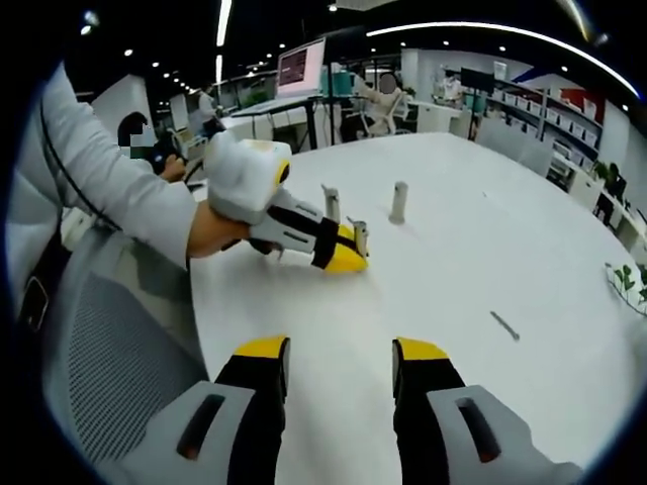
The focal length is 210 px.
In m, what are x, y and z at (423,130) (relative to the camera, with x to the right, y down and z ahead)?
(1.484, -1.904, 2.943)

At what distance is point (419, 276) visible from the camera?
243 mm

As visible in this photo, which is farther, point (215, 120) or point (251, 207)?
point (215, 120)

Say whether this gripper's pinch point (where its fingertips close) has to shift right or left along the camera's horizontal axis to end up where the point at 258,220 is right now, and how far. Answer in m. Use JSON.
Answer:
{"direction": "left", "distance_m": 0.072}

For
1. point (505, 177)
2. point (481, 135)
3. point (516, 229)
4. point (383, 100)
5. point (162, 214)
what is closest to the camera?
point (162, 214)

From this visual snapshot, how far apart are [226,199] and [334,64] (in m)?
2.155

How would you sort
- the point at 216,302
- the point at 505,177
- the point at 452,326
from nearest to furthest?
the point at 452,326
the point at 216,302
the point at 505,177

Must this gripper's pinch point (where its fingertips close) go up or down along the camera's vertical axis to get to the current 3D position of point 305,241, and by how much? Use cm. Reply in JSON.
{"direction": "up", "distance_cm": 6.6}

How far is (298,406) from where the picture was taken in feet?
0.467

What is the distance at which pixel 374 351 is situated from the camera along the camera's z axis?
0.180 metres

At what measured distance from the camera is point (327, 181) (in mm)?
448

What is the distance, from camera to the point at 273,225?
19.9 centimetres

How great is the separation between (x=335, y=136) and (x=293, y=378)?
222.4 centimetres

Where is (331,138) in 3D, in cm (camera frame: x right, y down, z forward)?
(-2.1, -106.0, 193.0)

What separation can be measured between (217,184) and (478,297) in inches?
11.80

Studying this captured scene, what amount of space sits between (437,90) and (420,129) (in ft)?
6.348

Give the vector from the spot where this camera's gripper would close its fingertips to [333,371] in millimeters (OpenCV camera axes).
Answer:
(-4, 50, 42)

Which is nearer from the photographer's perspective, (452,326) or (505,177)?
(452,326)

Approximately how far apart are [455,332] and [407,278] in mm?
87

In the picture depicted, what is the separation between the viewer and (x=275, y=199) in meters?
0.222

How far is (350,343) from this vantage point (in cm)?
18.8

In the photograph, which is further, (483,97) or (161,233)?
(483,97)

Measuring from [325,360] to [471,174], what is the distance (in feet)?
1.916

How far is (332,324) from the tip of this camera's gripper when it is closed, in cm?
8.1

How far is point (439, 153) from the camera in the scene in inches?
23.92

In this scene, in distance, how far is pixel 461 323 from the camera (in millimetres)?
188

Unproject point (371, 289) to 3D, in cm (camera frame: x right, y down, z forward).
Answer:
(4.3, 4.9, 23.4)
